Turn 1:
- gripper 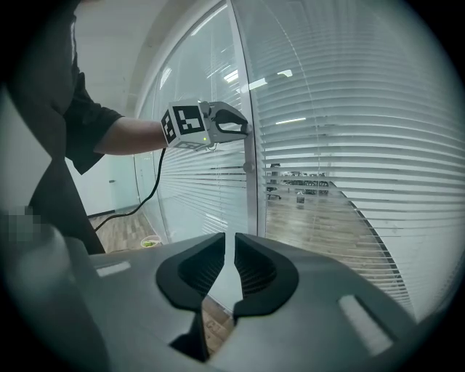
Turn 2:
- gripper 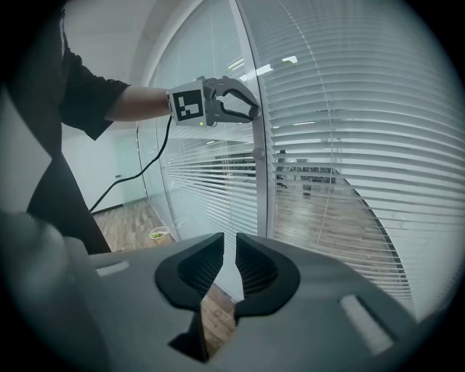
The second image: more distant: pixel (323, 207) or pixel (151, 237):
pixel (151, 237)
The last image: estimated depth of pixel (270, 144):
27.1 cm
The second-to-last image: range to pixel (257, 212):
32.6 cm
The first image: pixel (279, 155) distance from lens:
27.3 cm
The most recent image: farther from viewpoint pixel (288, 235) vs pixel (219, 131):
pixel (219, 131)
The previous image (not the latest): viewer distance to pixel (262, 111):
27.5 cm
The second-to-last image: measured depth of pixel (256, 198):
31.7 cm
